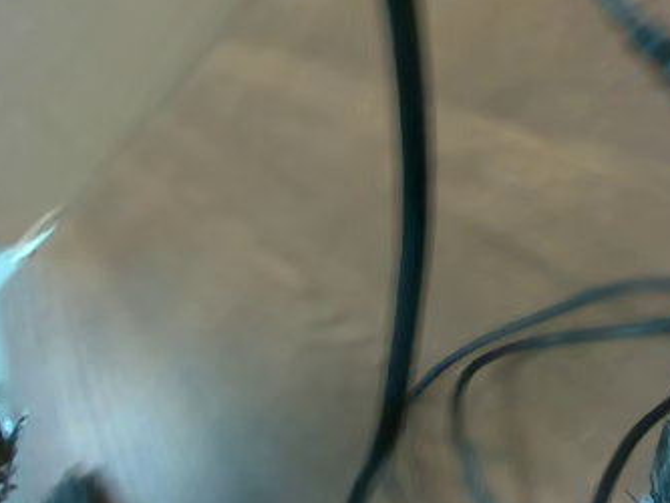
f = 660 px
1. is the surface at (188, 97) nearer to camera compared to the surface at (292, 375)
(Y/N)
N
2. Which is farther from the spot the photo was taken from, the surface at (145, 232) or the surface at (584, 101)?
I think the surface at (145, 232).
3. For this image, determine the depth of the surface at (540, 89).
The surface at (540, 89) sits about 0.421 m away.
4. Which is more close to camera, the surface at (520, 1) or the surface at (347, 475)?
The surface at (347, 475), I think.
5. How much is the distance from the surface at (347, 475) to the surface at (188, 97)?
I get 0.554 m.
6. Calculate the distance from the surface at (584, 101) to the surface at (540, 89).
About 0.037 m apart.
